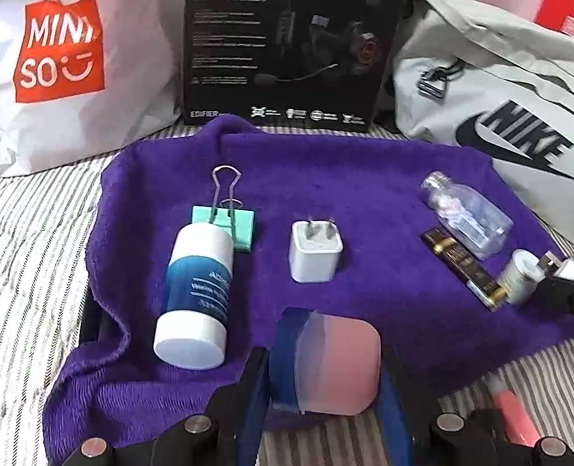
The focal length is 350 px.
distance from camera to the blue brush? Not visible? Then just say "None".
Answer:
None
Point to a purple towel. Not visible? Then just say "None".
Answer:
column 372, row 189
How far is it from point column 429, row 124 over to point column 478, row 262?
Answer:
~0.18 metres
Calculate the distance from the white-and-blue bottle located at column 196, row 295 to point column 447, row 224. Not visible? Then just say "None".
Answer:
~0.20 metres
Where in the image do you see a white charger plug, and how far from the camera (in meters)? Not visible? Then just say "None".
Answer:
column 317, row 251, 0.20 metres
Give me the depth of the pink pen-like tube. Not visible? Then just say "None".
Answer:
~0.15 metres
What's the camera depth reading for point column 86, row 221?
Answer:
~0.25 metres
